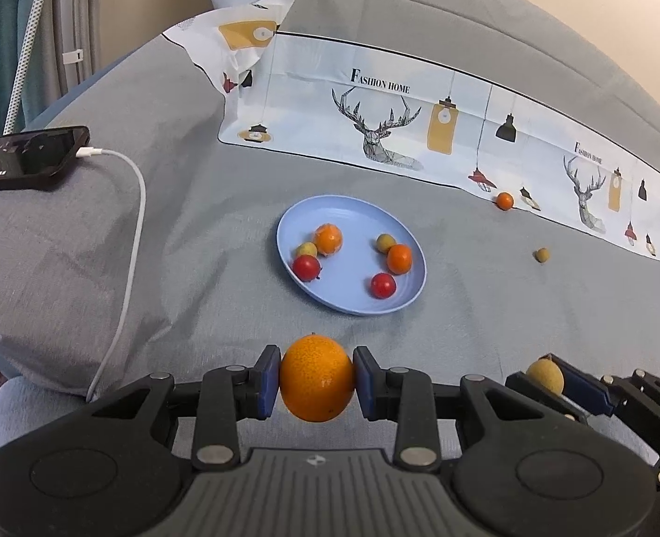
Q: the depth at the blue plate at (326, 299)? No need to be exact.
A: The blue plate at (326, 299) sits about 37 cm away.
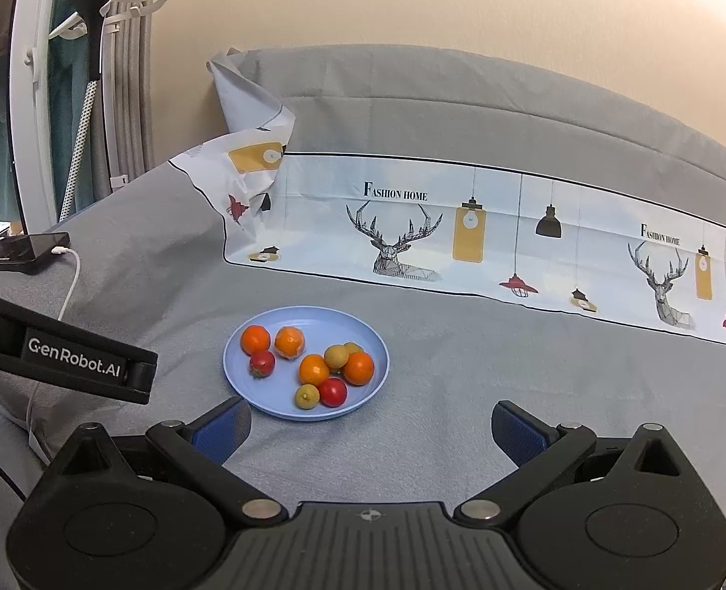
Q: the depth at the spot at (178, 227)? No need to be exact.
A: The spot at (178, 227) sits about 50 cm away.
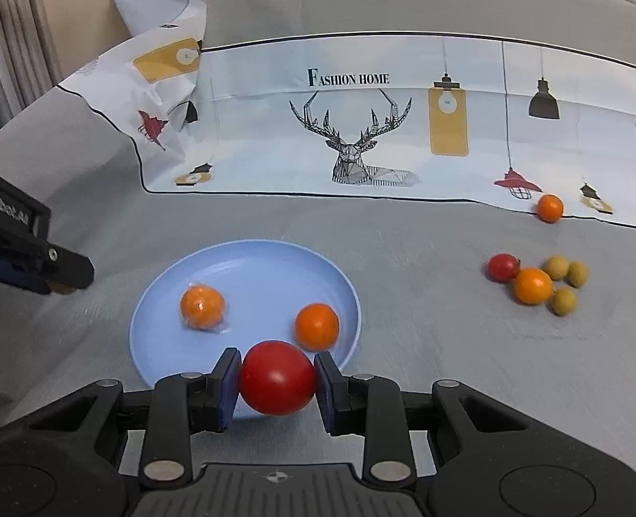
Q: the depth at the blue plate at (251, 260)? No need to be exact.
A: The blue plate at (251, 260) sits about 38 cm away.
